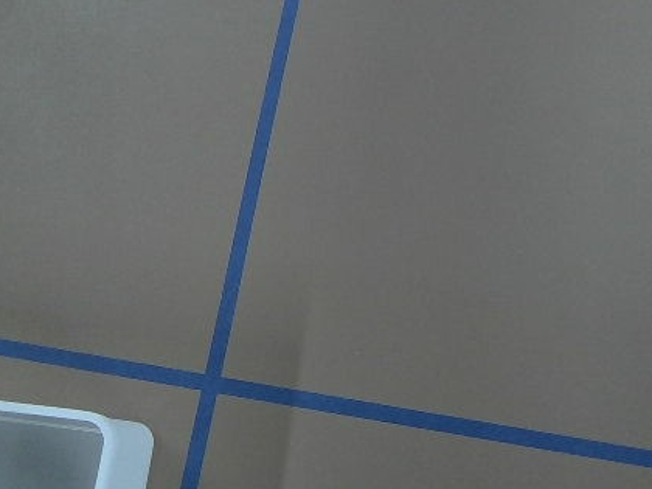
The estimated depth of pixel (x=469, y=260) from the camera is forty-five centimetres.
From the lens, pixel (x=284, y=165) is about forty-seven centimetres away.
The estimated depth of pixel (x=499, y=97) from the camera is forty-seven centimetres.
